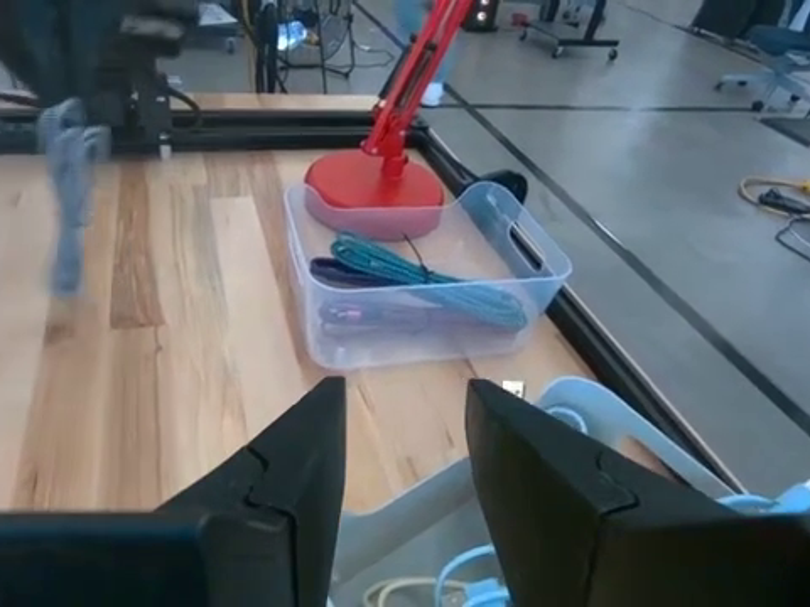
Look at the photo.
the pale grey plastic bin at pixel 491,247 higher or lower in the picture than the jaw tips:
higher
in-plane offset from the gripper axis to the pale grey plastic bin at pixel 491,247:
right 108 millimetres, then down 65 millimetres
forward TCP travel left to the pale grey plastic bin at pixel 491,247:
373 millimetres
